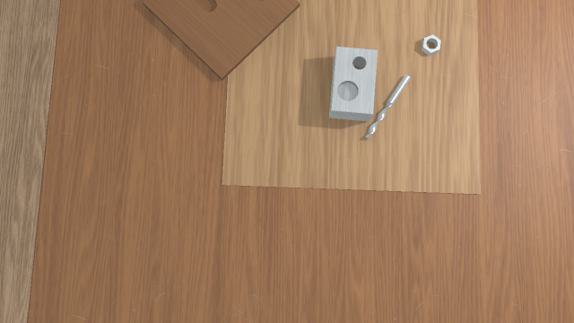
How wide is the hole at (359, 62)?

1.5 centimeters.

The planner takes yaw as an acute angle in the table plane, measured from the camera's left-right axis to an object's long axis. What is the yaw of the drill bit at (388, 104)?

56°.

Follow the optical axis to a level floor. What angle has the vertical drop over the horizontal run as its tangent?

80°.

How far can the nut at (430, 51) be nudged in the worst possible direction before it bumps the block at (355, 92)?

5.7 centimeters.

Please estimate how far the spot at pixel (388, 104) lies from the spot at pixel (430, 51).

7.8 centimeters.

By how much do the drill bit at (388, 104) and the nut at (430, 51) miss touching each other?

3.6 centimeters.

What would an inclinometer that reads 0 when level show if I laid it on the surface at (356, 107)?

1°.

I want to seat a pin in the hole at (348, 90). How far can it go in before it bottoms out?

0.8 centimeters.

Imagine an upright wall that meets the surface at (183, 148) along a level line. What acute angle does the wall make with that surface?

90°.

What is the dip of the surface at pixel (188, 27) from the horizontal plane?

0°.

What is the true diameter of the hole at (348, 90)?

2.3 centimeters.

